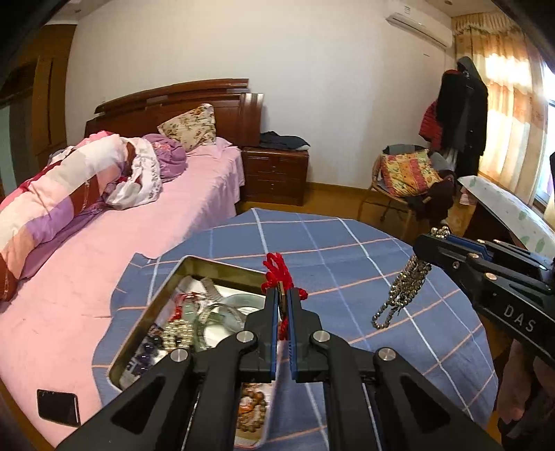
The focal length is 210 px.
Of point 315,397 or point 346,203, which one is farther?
point 346,203

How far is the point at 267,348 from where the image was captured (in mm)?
75

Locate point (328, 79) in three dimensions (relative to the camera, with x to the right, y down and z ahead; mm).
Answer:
(443, -1456, 1506)

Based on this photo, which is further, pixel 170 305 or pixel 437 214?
pixel 437 214

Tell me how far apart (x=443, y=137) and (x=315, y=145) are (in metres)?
1.242

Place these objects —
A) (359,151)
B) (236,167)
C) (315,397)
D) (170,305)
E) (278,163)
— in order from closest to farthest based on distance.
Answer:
(315,397)
(170,305)
(236,167)
(278,163)
(359,151)

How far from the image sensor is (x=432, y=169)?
3.792ft

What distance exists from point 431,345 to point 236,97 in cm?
192.0

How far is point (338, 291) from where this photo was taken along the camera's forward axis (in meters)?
0.303

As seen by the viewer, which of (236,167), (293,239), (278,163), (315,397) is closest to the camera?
(315,397)

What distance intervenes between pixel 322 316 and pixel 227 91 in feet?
6.200

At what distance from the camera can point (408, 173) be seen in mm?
1222

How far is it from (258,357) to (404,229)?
134.9 centimetres

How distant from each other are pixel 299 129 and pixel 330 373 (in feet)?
6.737

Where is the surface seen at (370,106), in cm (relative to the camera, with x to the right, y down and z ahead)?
(88.3, -128.9, 163.5)

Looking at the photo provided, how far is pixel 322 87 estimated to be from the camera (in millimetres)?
1560

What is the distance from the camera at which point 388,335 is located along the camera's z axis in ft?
0.792

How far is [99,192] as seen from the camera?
2.082ft

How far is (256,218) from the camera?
1.404 feet

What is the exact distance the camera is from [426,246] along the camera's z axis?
120mm

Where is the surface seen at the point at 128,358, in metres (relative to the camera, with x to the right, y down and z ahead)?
(-0.156, 0.122, 0.153)

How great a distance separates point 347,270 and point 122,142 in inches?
42.39

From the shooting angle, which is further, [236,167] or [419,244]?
[236,167]
